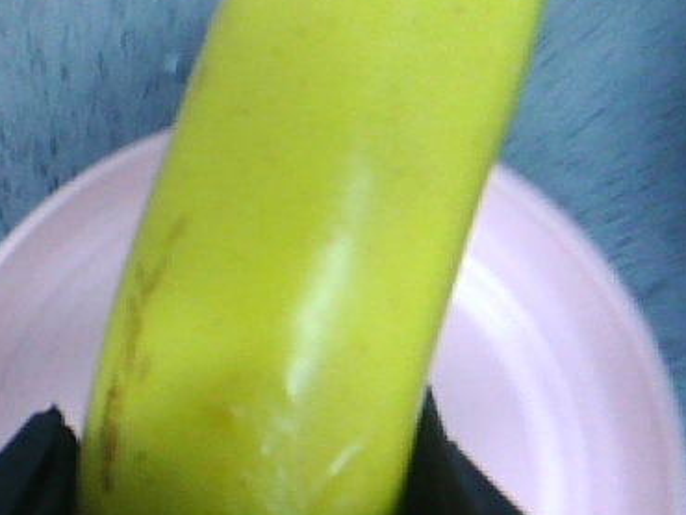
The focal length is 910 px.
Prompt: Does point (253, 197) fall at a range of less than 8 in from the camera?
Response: Yes

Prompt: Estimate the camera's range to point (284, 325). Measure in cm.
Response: 9.6

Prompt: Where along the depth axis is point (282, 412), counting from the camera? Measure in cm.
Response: 9.5

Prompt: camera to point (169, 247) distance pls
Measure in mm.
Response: 101

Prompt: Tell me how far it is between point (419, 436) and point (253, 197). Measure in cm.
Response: 3.8

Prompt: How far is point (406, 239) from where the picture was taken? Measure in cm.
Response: 10.2

